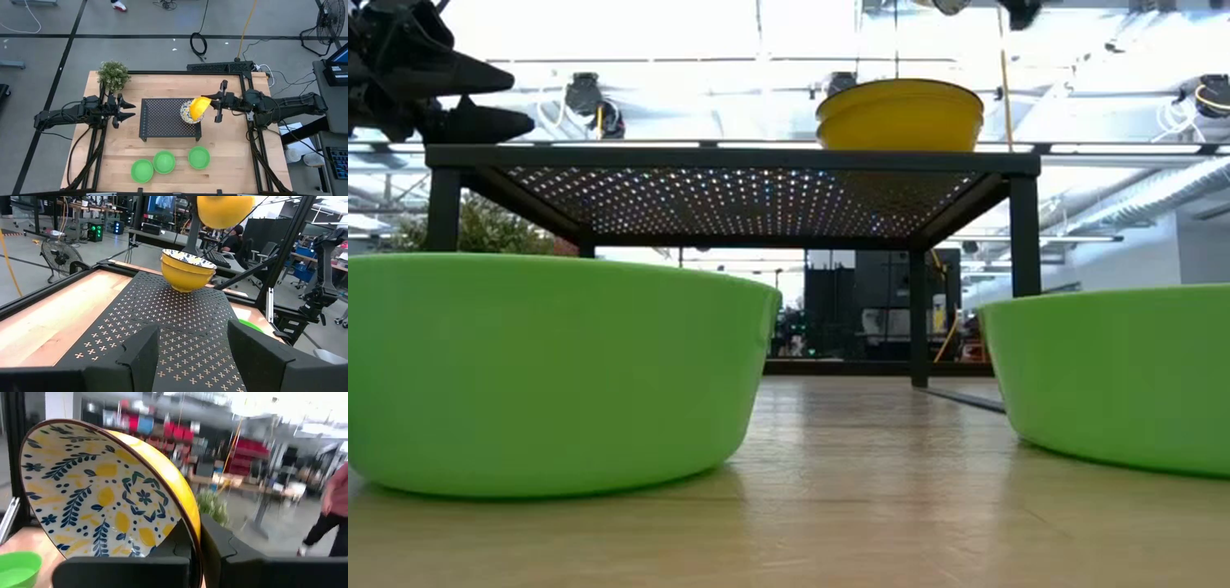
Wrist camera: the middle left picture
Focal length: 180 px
- Is the distance from the camera to the point at (27, 313) smaller than the distance from the camera to the point at (173, 300)?
- nope
- Given the point at (128, 314) and the matching yellow floral bowl at (187, 269), return the one closer to the camera. Answer in a sentence.
- It looks like the point at (128, 314) is nearer.
- Is the point at (222, 224) more in the foreground than the point at (112, 285)?
- yep
- How far is the point at (53, 343) from where the picture was taken? Tell me briefly.
- Maybe 355 mm.
- Tell me the distance between the camera and the point at (2, 327). Answer in a sentence.
- It's 362 mm away.
- Please determine how far apart the matching yellow floral bowl at (187, 269) and the point at (128, 314) are. Tell me briefly.
- Approximately 142 mm.
